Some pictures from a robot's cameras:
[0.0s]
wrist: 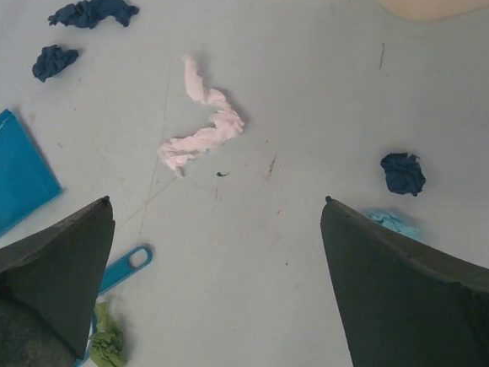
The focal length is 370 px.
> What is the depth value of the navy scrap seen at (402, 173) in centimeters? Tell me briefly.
Maybe 28.6 cm.
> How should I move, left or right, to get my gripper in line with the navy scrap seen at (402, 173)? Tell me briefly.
Confirmed: right.
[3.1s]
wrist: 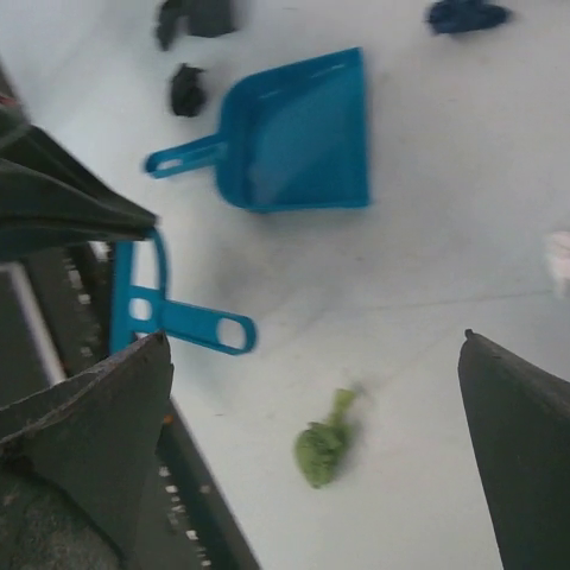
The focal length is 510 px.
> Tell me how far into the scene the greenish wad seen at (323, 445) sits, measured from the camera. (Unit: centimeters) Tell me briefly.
About 29.7 cm.
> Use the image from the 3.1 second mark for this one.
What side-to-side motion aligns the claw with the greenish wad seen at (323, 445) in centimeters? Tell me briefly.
0.4 cm to the right, roughly.
